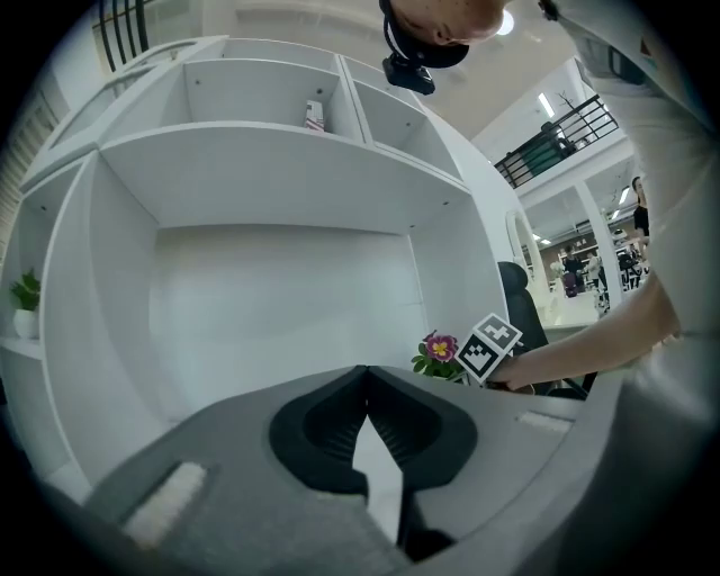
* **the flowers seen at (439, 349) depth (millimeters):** 328
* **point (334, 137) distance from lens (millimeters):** 185
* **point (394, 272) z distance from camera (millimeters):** 512
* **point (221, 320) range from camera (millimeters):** 315
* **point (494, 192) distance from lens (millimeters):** 1093
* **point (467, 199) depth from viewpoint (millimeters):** 345
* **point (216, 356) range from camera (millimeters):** 296
